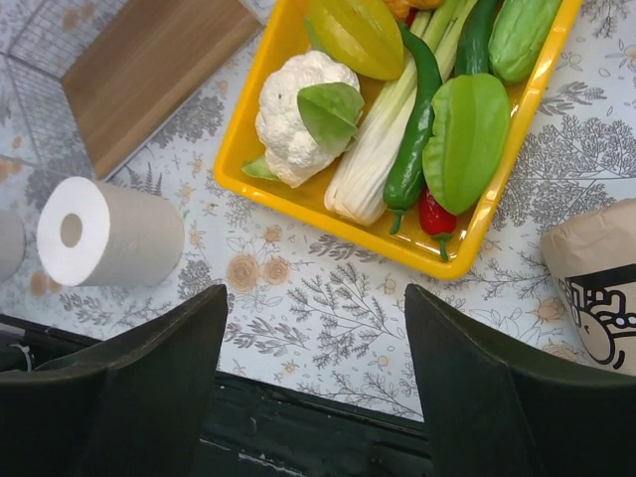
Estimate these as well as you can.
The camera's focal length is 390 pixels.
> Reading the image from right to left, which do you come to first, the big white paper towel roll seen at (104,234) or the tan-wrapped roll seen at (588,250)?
the tan-wrapped roll
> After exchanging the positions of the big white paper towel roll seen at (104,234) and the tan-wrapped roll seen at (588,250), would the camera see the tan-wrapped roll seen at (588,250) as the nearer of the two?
no
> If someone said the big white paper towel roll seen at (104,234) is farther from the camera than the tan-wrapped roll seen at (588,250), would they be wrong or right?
right
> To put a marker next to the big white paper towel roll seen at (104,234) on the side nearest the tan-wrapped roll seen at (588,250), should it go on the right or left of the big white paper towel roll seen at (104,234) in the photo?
right
